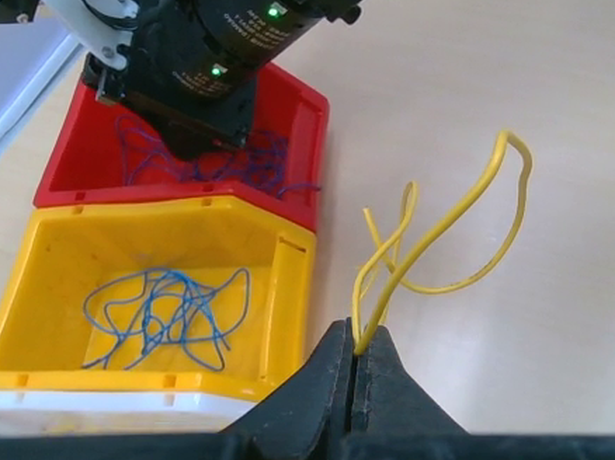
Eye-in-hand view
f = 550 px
- Is the yellow bin at (62,244)'s pixel x-coordinate less than half the image width? Answer in JSON.
- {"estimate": "yes"}
- Suppose a fan blew on the yellow bin at (62,244) from the side that faces away from the centre of the picture. Which way would it get pushed, left or right? Answer in JSON.
- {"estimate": "right"}
